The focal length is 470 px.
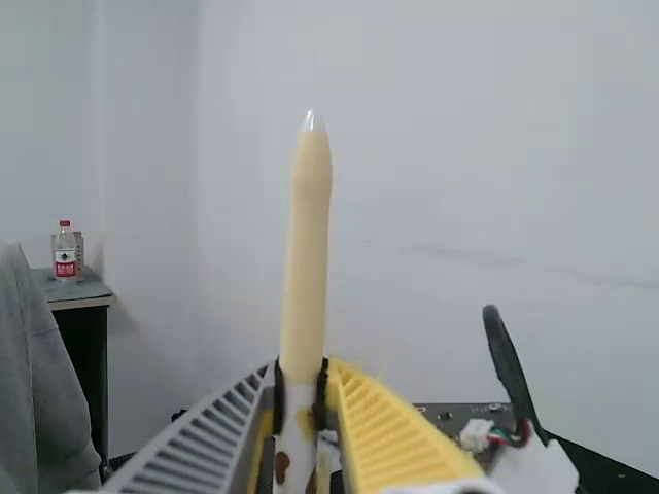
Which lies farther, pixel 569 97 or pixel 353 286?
pixel 353 286

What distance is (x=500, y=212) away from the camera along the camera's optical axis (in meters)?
0.700

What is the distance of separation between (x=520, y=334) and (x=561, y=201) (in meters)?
0.201

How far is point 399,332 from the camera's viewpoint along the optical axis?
0.871 m

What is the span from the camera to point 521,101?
66.3cm

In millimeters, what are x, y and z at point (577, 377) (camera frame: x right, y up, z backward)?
(345, -180, -628)

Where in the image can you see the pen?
(307, 258)

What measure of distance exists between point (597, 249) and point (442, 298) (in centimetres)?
25.6

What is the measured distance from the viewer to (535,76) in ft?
2.113

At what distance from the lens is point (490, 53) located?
692 mm

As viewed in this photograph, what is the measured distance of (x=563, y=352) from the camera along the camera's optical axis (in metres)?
0.638

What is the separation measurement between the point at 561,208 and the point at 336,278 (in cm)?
48.5

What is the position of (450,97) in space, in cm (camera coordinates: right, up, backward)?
(21.1, 23.2, -75.2)

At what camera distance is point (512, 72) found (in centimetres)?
67.0

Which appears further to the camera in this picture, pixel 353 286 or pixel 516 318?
pixel 353 286

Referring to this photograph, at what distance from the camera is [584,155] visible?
23.79 inches

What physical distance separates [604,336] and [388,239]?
38.3cm
